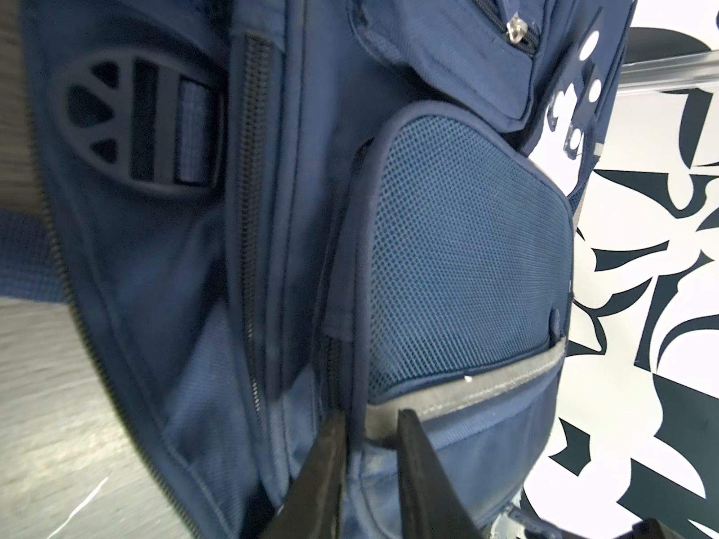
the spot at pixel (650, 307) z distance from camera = 21 inches
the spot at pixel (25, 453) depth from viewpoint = 4 inches
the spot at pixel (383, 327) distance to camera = 4 inches
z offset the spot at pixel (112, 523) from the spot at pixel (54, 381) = 1 inch
